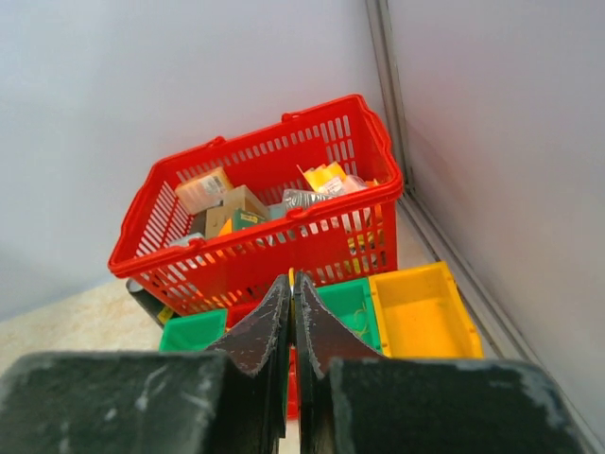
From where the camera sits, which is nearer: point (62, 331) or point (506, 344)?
point (506, 344)

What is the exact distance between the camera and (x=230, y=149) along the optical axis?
2.471 feet

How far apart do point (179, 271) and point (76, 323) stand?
47.3 cm

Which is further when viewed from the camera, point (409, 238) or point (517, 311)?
point (409, 238)

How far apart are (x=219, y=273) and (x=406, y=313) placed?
0.31m

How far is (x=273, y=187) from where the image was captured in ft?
2.65

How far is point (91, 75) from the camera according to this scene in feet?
2.16

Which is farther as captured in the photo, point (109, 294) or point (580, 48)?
point (109, 294)

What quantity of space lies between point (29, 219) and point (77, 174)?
17.0cm

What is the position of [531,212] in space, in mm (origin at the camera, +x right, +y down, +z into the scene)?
(274, -21, 438)

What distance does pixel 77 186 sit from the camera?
2.568ft

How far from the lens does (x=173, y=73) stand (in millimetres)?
680

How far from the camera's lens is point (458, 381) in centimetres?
3.2

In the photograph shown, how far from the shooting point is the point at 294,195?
699 mm

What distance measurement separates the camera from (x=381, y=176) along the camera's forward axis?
586 mm

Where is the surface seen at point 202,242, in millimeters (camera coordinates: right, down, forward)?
(-139, 17, 515)

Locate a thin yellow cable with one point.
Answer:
(290, 274)

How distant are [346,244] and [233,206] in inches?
10.10
